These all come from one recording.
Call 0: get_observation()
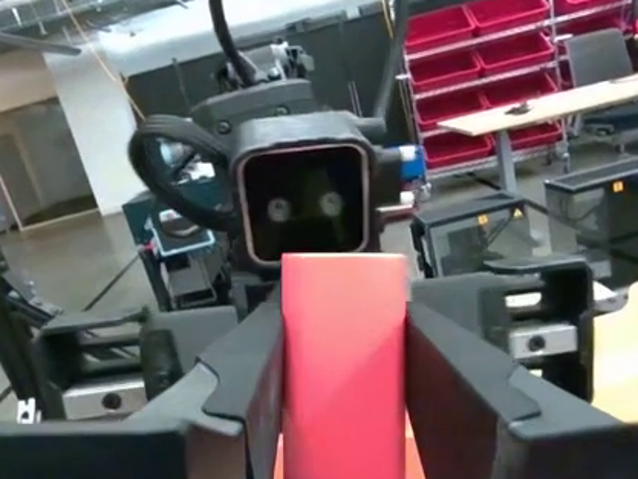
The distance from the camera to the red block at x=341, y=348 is 0.09 metres.
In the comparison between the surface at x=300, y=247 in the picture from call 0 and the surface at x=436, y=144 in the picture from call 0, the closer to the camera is the surface at x=300, y=247 in the picture from call 0.
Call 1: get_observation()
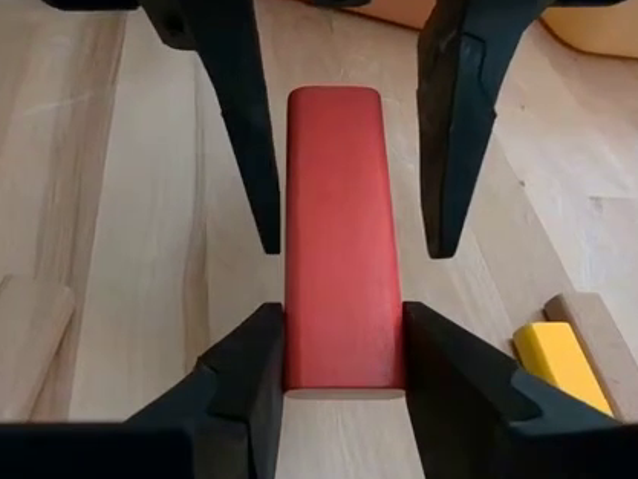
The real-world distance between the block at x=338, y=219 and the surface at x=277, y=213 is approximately 0.02 metres.
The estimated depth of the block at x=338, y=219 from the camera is 0.11 metres.
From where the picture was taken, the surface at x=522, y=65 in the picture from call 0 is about 3.90 metres away.
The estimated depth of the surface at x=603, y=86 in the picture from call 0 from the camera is 3.23 metres.
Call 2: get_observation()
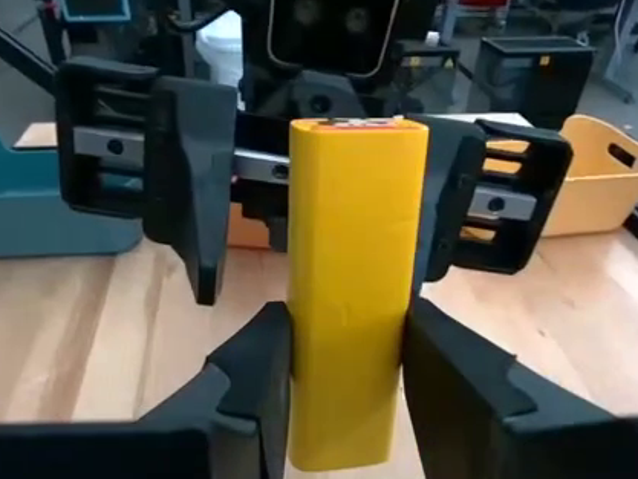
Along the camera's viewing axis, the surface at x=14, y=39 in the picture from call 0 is 4.14 metres out.
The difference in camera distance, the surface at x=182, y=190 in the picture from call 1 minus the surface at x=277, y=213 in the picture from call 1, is 0.11 metres.
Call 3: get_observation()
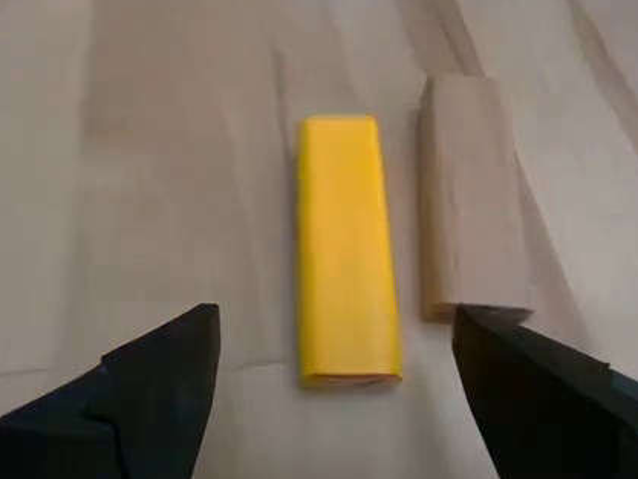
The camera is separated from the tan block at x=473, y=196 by 0.14 metres.
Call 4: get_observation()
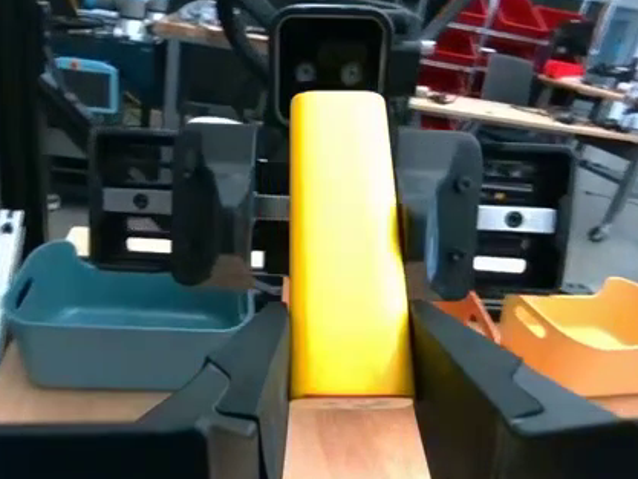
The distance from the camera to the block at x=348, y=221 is 0.11 metres.
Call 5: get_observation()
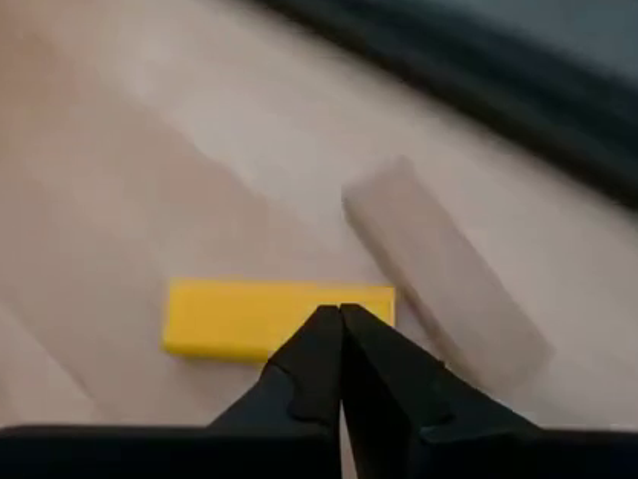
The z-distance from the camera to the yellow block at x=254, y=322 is 0.16 metres.
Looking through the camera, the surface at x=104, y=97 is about 0.21 metres away.
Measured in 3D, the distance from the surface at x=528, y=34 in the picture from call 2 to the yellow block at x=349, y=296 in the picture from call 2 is 4.02 metres.
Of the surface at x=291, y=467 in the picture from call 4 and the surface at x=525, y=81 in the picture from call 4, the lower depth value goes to the surface at x=291, y=467 in the picture from call 4.
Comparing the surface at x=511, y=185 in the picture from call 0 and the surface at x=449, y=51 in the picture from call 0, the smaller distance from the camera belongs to the surface at x=511, y=185 in the picture from call 0.
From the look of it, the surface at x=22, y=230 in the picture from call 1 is 0.20 metres from the camera.
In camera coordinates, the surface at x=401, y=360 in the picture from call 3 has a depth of 0.13 metres.
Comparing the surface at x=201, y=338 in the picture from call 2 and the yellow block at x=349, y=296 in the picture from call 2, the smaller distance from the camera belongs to the yellow block at x=349, y=296 in the picture from call 2.
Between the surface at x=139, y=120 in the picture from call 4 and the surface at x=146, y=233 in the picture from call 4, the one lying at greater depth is the surface at x=139, y=120 in the picture from call 4.
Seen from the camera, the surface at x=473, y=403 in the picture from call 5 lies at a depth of 0.06 metres.
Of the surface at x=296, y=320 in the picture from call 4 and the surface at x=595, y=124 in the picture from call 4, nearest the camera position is the surface at x=296, y=320 in the picture from call 4.
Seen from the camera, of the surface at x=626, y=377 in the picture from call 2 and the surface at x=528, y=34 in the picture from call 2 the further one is the surface at x=528, y=34 in the picture from call 2.
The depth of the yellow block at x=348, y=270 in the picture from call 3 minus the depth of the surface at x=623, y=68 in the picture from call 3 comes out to -0.05 metres.
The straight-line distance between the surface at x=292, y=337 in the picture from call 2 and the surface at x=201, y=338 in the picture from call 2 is 0.32 metres.
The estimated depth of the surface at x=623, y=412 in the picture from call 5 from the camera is 0.15 metres.
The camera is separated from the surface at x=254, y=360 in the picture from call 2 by 0.08 metres.
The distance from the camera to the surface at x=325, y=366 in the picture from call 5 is 0.07 metres.
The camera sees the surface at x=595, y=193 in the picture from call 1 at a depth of 0.32 metres.
